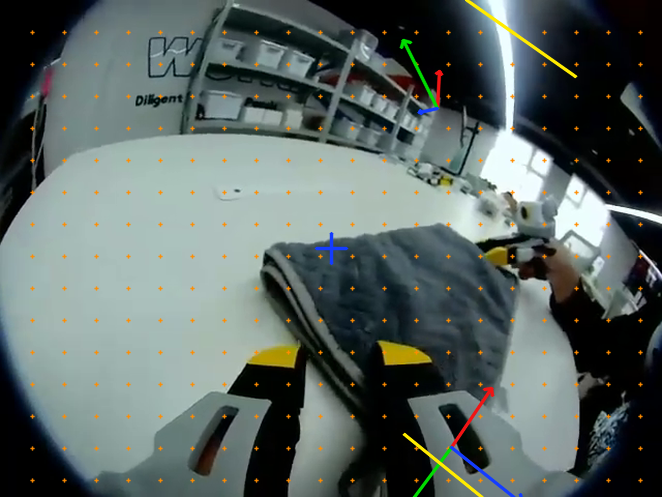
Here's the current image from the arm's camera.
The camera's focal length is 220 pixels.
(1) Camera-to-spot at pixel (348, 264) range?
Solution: 16 cm
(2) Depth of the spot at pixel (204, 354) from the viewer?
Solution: 10 cm
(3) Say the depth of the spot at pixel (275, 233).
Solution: 22 cm
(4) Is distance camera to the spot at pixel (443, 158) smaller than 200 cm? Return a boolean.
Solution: false
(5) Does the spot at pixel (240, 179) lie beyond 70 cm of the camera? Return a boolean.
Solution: false
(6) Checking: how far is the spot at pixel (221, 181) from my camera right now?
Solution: 30 cm
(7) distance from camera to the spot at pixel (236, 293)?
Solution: 14 cm
